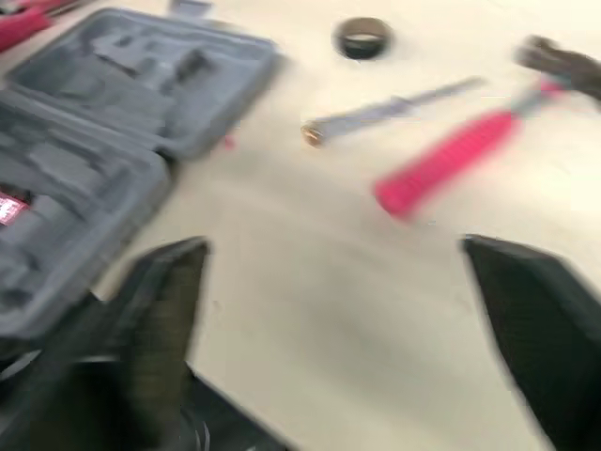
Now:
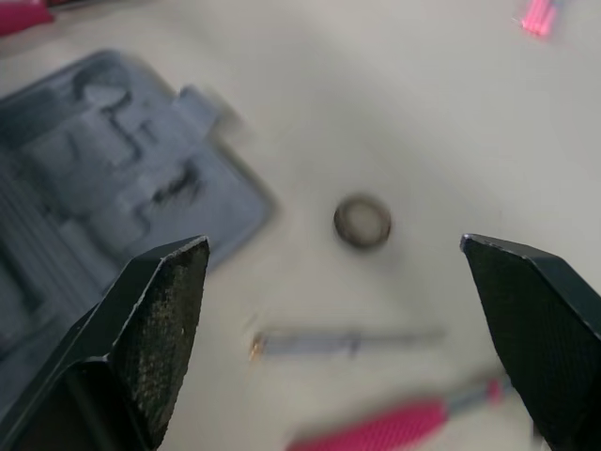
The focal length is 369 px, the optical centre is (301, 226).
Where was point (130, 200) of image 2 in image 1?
[156, 83]
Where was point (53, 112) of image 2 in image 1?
[71, 61]
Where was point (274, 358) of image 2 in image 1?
[331, 139]
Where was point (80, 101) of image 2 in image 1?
[91, 51]
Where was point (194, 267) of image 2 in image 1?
on the gripper
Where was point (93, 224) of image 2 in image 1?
[129, 103]
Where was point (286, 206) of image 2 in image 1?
[292, 49]
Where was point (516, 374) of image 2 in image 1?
on the gripper
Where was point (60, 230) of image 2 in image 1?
[102, 114]
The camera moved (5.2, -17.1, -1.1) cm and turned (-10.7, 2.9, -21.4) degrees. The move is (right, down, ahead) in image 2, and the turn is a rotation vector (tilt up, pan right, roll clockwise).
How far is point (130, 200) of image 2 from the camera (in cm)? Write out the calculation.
In image 1: (156, 83)
Lens distortion: small
With the camera's turn undone = (156, 83) rotated by (10.7, -2.9, 21.4) degrees = (201, -61)
Shift in y = -61 - 200 = -261 px
Pixels from centre = -61 - 226 = -287 px
Depth = (focal length × move down - pixels from centre × move ahead) / shift = (369 × (-17.1) - (-287) × (-1.1)) / (-261) = (-6309.9 - 315.7) / (-261) = -6625.6 / (-261) = 25.4 cm
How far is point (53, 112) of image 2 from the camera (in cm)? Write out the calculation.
In image 1: (71, 61)
Lens distortion: small
With the camera's turn undone = (71, 61) rotated by (10.7, -2.9, 21.4) degrees = (115, -130)
Shift in y = -130 - 112 = -242 px
Pixels from centre = -130 - 226 = -356 px
Depth = (focal length × move down - pixels from centre × move ahead) / shift = (369 × (-17.1) - (-356) × (-1.1)) / (-242) = (-6309.9 - 391.6) / (-242) = -6701.5 / (-242) = 27.7 cm
